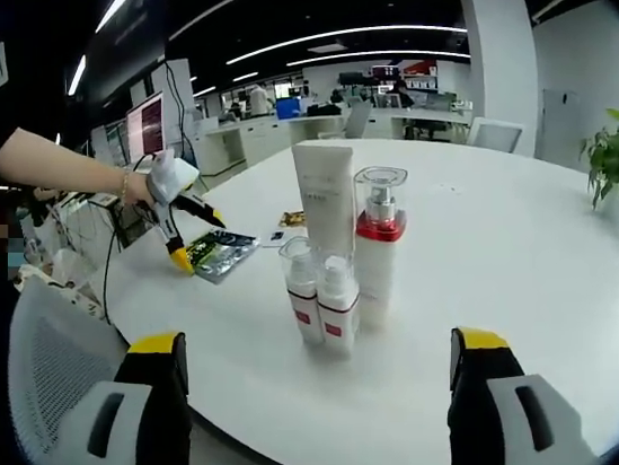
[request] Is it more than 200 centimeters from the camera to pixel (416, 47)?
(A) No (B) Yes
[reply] B
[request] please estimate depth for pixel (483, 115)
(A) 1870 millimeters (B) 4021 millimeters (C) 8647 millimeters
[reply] A
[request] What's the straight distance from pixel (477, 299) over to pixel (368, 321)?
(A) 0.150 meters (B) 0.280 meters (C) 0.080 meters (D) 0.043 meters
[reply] A
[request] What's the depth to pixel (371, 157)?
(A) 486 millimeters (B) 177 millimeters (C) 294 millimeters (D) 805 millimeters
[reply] D
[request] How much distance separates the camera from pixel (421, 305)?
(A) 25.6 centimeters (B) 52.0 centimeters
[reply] A
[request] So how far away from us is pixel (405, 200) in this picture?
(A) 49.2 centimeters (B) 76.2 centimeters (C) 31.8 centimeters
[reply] A
